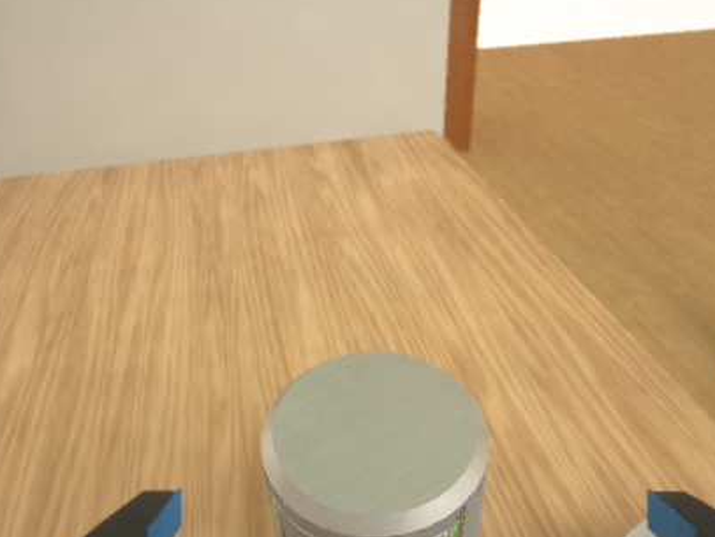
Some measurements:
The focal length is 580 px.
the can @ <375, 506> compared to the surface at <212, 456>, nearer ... can @ <375, 506>
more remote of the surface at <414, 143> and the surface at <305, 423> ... surface at <414, 143>
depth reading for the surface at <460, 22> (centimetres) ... 266.3
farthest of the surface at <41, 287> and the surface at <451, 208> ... surface at <451, 208>
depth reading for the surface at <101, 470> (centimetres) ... 31.2
